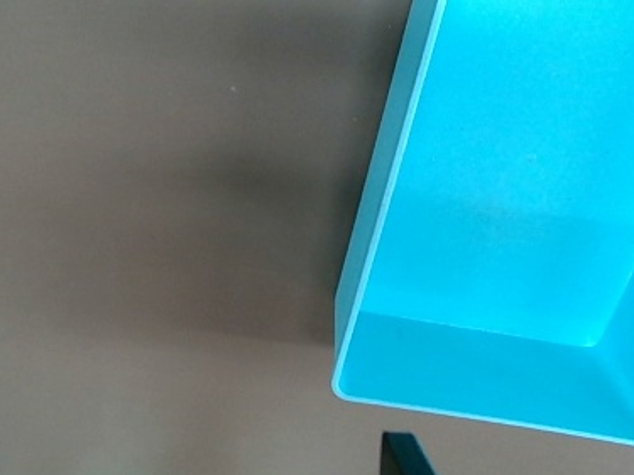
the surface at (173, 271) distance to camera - 52 centimetres
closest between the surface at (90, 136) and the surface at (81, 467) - the surface at (90, 136)
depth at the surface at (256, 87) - 45 centimetres
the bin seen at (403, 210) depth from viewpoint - 50 centimetres
